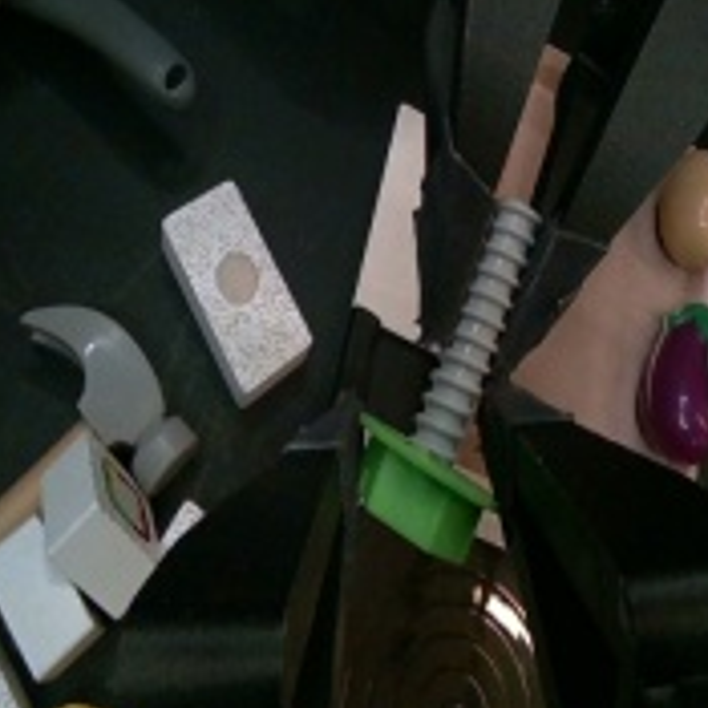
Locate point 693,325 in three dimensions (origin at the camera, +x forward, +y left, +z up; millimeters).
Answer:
(337, -189, 12)

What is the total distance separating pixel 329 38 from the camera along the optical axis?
36.7 centimetres

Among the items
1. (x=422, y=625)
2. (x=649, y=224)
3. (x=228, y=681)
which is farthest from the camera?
(x=649, y=224)

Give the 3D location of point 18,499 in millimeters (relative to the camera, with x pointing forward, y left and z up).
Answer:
(249, 125, -41)

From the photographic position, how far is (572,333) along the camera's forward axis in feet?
1.15

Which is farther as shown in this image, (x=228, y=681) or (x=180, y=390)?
(x=180, y=390)

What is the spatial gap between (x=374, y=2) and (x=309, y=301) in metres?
0.16

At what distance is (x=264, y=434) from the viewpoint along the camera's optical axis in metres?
0.30

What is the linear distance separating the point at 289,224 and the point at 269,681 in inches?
10.69

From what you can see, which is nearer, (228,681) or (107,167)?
(228,681)

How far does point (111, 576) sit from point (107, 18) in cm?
19.0

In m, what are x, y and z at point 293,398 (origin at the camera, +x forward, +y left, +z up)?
(0.308, 0.028, -0.016)

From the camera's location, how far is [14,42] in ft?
1.05

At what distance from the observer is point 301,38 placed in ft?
1.19

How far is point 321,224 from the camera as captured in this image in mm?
335

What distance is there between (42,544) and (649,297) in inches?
12.86

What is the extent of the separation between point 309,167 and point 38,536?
187 millimetres

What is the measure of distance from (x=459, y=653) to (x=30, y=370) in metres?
0.21

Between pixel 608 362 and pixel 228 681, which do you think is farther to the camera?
pixel 608 362

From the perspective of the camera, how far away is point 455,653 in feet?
0.92

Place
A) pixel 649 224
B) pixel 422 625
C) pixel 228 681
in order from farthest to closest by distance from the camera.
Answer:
pixel 649 224 > pixel 422 625 > pixel 228 681

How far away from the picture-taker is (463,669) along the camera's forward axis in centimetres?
28.0

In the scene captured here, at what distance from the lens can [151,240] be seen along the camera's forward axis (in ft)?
1.02
